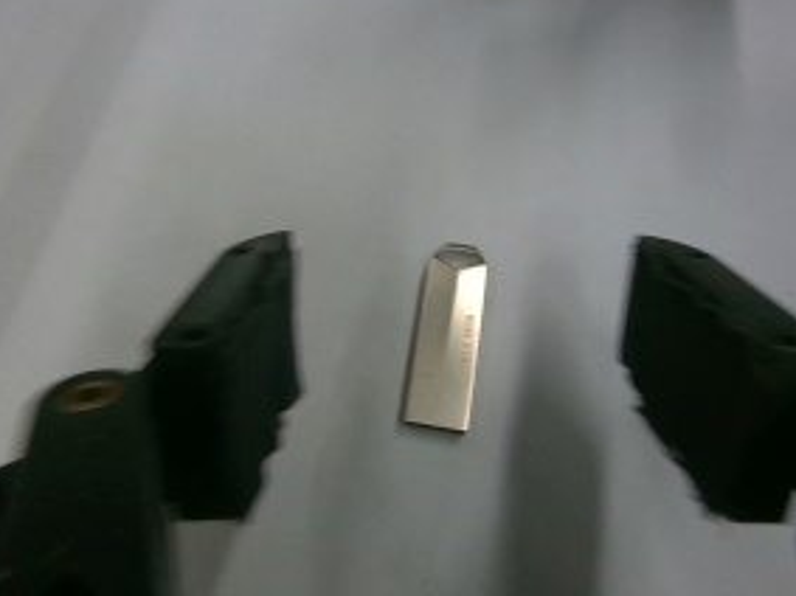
The stick located at x=448, y=335 has a width of 0.014 m.
Seen from the camera, the stick located at x=448, y=335 lies at a depth of 0.124 m.
The estimated length of the stick located at x=448, y=335 is 0.039 m.
